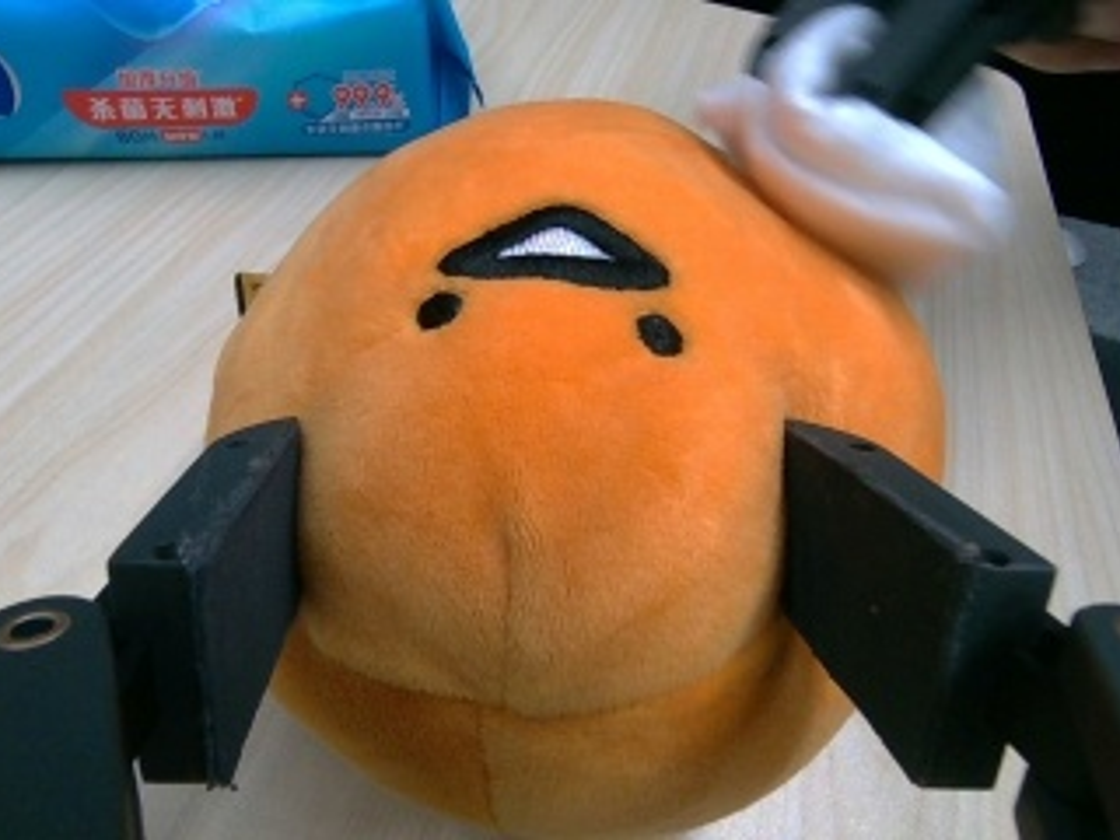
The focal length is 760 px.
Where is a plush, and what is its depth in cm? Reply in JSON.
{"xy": [544, 330], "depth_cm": 8.5}
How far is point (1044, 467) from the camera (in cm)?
21.4
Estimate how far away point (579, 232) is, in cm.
9.5
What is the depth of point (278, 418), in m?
0.09
